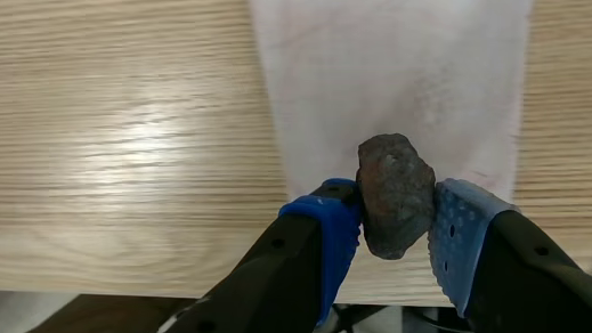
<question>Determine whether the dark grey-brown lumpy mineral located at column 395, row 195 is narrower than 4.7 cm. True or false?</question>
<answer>true</answer>
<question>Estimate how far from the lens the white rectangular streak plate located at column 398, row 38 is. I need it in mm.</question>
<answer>about 104 mm</answer>
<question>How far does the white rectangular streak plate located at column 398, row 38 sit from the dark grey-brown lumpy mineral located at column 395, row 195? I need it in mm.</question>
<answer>about 44 mm</answer>
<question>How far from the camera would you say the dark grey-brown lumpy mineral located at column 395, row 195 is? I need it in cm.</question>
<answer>about 12.8 cm</answer>
